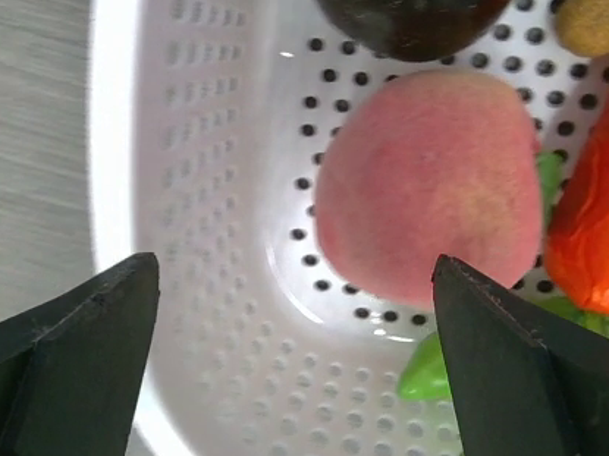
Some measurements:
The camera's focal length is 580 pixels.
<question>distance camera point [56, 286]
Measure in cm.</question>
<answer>25.2 cm</answer>
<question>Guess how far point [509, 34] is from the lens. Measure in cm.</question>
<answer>20.1 cm</answer>
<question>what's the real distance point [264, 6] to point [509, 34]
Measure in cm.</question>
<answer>8.8 cm</answer>
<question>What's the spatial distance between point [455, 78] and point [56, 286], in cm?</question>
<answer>18.9 cm</answer>
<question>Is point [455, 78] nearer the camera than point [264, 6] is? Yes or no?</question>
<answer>yes</answer>
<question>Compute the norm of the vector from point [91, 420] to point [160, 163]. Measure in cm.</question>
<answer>7.2 cm</answer>
